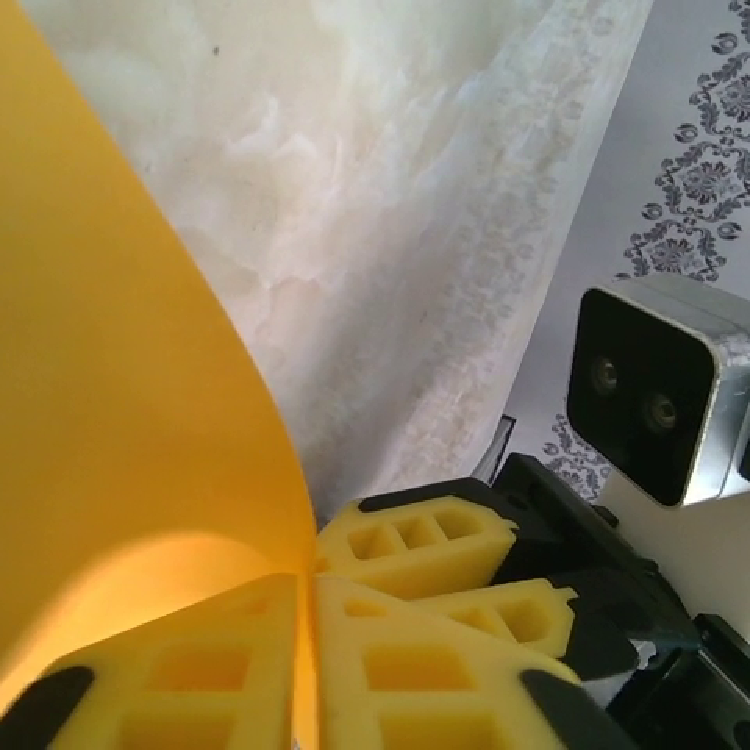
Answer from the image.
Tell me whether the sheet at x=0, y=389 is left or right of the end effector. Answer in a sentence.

To bring the tool in line with the sheet at x=0, y=389, nudge it left.

